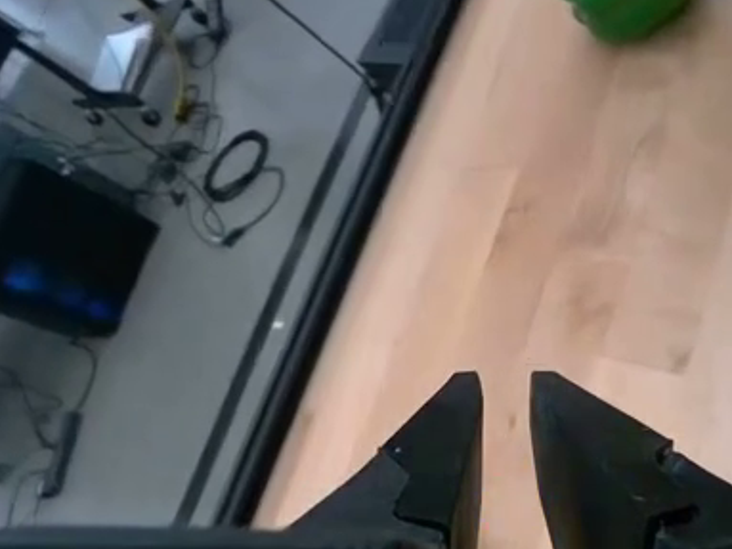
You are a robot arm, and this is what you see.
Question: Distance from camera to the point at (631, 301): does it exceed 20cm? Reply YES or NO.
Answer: YES

